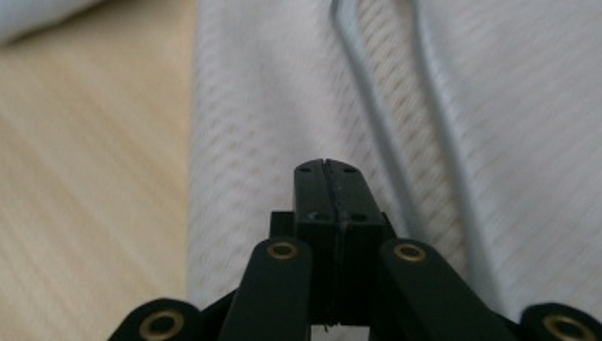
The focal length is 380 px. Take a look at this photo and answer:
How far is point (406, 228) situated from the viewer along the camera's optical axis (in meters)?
0.113

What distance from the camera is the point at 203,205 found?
12.3cm

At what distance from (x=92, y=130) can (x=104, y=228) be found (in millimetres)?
39

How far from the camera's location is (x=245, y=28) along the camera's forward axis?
15.1cm

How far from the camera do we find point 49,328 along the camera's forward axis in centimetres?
10.9

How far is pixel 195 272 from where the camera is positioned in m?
0.116

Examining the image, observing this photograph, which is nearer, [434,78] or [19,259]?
[19,259]

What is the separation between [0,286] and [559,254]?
168mm

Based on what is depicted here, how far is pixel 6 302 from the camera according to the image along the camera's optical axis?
4.40 inches

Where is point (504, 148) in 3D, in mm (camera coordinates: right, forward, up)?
(73, 137, 8)

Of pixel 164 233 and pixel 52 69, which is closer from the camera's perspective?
pixel 164 233

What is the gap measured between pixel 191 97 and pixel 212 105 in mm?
11

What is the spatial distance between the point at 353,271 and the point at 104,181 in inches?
3.77

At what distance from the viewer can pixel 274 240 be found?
73 millimetres

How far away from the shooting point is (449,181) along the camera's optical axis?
0.431 ft

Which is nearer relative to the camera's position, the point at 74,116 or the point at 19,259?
the point at 19,259

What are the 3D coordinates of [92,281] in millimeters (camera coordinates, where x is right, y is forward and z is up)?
(-65, 115, -35)

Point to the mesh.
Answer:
[284, 85]
